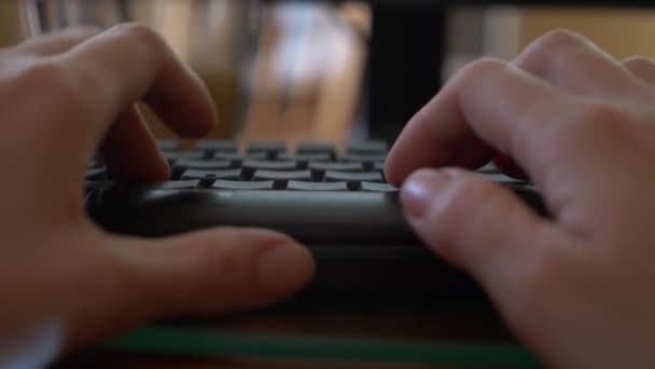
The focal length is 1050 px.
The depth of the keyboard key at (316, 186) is 26.2 cm.
